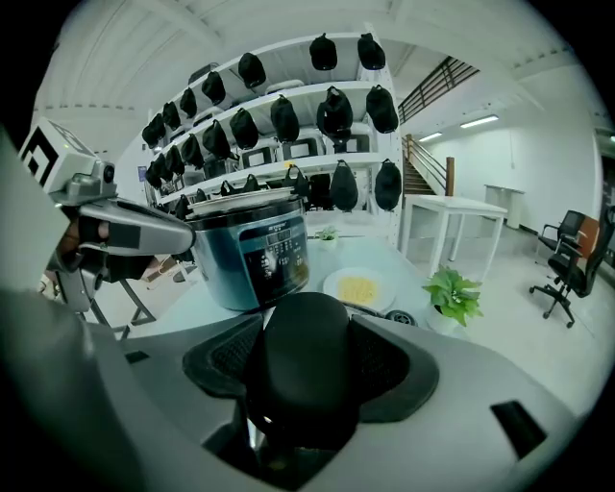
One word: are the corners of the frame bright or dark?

Dark

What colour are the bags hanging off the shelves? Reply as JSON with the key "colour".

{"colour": "black"}

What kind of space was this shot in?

It's a white-walled indoor workspace with shelving, a table and a staircase at the back.

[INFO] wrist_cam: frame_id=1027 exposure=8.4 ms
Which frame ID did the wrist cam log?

The wrist cam logged frame ID 1027.

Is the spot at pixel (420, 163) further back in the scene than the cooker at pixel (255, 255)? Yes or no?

Yes.

